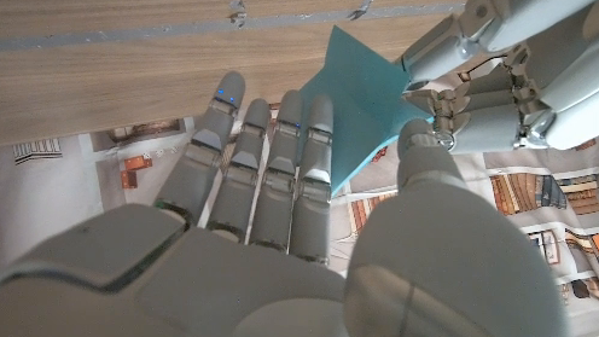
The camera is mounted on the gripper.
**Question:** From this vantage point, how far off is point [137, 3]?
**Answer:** Point [137, 3] sits about 0.267 metres away.

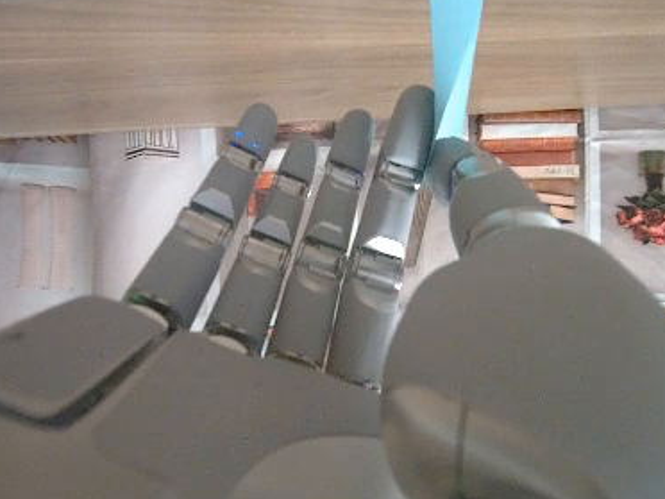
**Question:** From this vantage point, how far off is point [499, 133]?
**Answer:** Point [499, 133] sits about 0.523 metres away.

